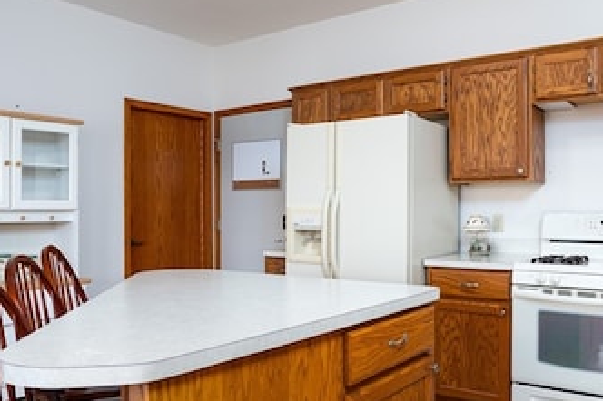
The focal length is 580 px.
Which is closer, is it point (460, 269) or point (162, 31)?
point (460, 269)

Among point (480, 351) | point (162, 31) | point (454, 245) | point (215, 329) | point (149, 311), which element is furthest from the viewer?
point (162, 31)

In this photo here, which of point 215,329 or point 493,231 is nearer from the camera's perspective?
point 215,329

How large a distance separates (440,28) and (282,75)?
147 cm

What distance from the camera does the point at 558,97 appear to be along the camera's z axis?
10.2 ft

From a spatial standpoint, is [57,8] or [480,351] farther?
[57,8]

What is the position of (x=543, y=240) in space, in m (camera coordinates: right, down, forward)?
(1.47, 0.24, 3.39)

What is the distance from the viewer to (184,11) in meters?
4.48

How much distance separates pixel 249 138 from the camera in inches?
210

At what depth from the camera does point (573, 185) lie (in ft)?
11.0

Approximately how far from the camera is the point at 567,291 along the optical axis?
9.14 feet

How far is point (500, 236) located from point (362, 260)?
0.93 meters

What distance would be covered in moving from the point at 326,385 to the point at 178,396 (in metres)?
0.47

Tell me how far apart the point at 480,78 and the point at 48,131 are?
276cm

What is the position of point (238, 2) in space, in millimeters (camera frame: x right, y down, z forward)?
(-438, -1422, 4255)

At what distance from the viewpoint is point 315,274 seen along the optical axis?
3.81 m

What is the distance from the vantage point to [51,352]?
1.21 m

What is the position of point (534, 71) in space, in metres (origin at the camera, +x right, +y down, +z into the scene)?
(1.32, -0.73, 3.19)

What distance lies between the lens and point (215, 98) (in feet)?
17.8

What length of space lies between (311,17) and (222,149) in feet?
5.09

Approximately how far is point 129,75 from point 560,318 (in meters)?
3.66

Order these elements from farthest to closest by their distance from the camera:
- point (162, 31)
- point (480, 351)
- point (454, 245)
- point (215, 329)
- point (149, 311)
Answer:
point (162, 31), point (454, 245), point (480, 351), point (149, 311), point (215, 329)

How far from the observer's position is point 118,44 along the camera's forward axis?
469 cm
